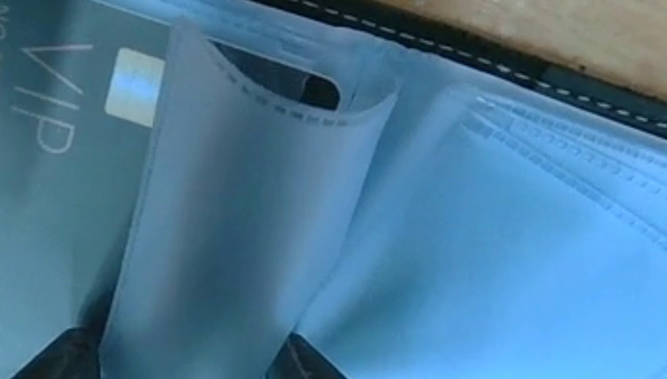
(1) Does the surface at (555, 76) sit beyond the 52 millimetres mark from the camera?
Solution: Yes
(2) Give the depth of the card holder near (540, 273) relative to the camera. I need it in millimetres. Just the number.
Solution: 137
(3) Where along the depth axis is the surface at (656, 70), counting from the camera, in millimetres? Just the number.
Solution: 131
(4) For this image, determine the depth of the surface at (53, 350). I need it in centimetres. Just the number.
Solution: 12.2
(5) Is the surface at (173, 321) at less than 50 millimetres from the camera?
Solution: No
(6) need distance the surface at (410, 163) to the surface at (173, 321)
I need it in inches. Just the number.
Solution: 1.7
